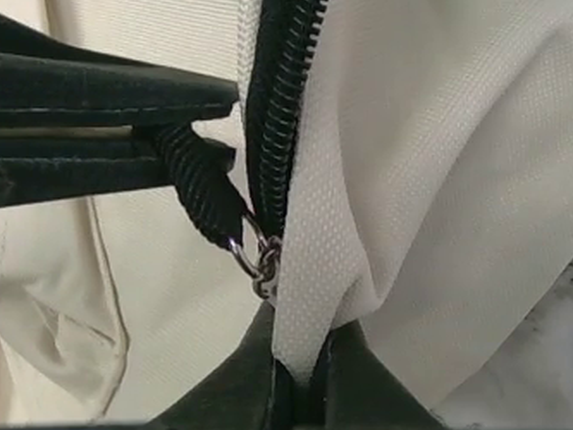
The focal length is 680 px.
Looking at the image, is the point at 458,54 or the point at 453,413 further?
the point at 453,413

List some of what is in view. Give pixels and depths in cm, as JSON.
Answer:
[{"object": "zipper", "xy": [298, 30], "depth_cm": 9.6}]

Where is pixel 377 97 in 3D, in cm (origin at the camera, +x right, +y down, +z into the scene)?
(1.5, -2.0, 11.2)

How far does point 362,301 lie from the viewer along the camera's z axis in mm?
110

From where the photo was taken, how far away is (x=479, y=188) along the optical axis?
0.454 ft

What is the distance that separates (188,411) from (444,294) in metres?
0.080

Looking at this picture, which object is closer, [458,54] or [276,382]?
[276,382]

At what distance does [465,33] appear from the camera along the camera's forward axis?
12.4cm

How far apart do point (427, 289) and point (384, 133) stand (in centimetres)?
4.7

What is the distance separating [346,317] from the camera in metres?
0.110

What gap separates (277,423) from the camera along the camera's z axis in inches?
3.29

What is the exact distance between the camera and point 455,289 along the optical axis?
14.9 cm

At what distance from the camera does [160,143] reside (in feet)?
0.318

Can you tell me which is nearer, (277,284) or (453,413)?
(277,284)

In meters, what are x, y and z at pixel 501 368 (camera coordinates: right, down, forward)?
(0.071, 0.051, 0.217)

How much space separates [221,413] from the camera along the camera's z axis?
0.278 feet
